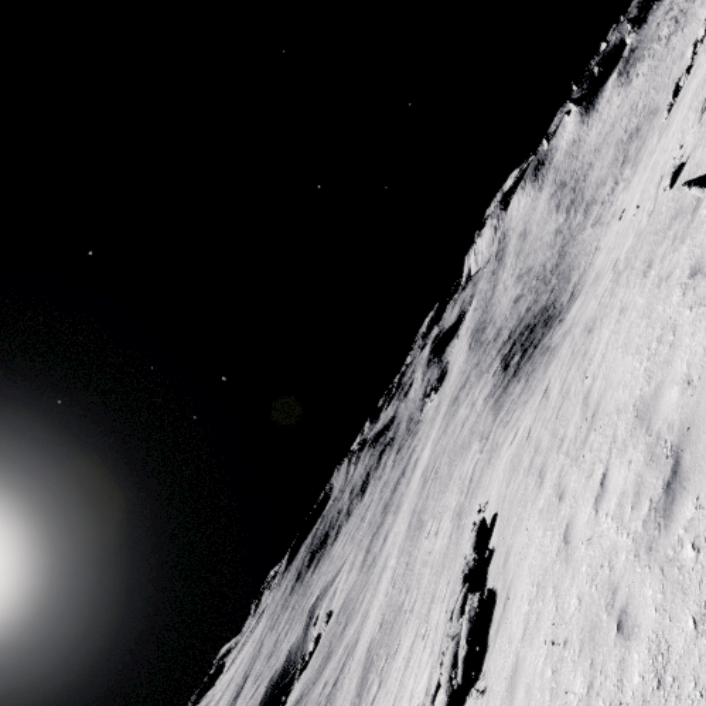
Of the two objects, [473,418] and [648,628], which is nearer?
[648,628]

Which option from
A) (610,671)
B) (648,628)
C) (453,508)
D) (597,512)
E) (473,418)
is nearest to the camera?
(648,628)

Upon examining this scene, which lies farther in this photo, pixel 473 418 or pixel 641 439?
pixel 473 418

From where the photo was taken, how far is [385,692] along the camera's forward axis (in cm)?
2661

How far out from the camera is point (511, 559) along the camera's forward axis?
9432mm

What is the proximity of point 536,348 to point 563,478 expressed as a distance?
25.4 m

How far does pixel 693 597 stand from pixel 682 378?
2672 mm

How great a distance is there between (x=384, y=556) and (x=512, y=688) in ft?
215

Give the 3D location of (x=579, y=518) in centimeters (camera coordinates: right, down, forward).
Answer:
(332, 241, 629)

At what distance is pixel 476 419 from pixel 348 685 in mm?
27386

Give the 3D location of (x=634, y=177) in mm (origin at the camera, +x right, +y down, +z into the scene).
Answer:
(22021, -13509, 34431)

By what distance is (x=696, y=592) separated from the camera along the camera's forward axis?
9.84ft

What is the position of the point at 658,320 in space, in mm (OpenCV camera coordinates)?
(4733, -487, 6715)

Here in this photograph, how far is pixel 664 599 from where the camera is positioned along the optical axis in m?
3.36

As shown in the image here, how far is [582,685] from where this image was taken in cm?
407

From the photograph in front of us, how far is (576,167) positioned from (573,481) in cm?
8556

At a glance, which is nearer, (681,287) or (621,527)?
(621,527)

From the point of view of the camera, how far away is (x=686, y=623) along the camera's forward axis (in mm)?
2958

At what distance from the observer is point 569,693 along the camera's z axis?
4.24 m

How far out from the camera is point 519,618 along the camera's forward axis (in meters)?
6.97

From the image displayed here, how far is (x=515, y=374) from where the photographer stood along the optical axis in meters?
32.7

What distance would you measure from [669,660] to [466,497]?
2449 centimetres

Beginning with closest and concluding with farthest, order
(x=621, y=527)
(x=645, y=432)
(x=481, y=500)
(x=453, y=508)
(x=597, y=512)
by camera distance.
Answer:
1. (x=621, y=527)
2. (x=645, y=432)
3. (x=597, y=512)
4. (x=481, y=500)
5. (x=453, y=508)
